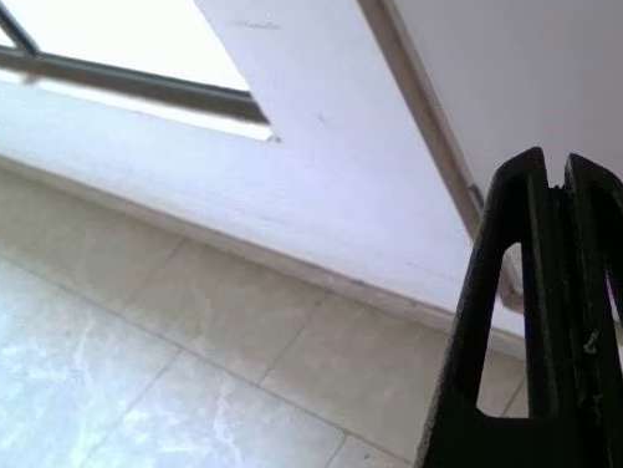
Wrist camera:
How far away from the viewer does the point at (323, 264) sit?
2.001 metres
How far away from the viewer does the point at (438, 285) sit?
1.659 metres
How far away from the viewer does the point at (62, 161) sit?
2.725 metres
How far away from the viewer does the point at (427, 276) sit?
1.666 metres
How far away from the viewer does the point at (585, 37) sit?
0.931 metres
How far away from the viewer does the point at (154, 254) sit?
2.485 metres
